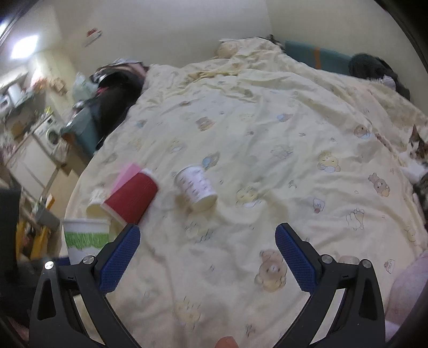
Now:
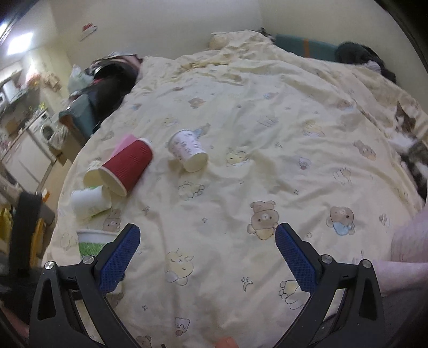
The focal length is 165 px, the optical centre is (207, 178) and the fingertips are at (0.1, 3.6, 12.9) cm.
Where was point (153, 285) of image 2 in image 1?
[161, 325]
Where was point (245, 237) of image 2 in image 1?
[252, 288]
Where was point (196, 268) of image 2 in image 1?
[202, 316]
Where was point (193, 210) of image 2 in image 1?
[201, 256]
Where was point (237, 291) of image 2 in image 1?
[240, 337]
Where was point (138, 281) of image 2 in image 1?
[146, 320]
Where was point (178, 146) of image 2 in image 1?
[185, 185]
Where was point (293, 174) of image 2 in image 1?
[305, 220]
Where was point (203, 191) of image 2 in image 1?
[211, 235]
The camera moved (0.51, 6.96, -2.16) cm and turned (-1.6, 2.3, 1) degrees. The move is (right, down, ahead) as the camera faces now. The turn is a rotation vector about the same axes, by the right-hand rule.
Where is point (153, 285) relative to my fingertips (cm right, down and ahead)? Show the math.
In image 1: (161, 325)
Lens distortion: too large to triangulate
Depth ≈ 19.5 cm
Right of the camera ≈ -7.9 cm
Down from the camera ≈ 15.7 cm
From the fingertips = (right, down, depth) − fingertips = (-7.9, 15.7, 19.5) − (0.1, 3.6, 12.9) = (-8.0, 12.1, 6.6) cm
If I closed now, would that point be between the fingertips? no
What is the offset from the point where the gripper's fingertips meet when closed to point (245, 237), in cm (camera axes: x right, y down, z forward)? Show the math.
In image 1: (252, 288)
Lens distortion: too large to triangulate
Depth ≈ 22.6 cm
Right of the camera ≈ 5.5 cm
Down from the camera ≈ 8.7 cm
From the fingertips = (right, down, depth) − fingertips = (5.5, 8.7, 22.6) − (0.1, 3.6, 12.9) = (5.4, 5.1, 9.7) cm
If I closed now, would that point be between the fingertips? no
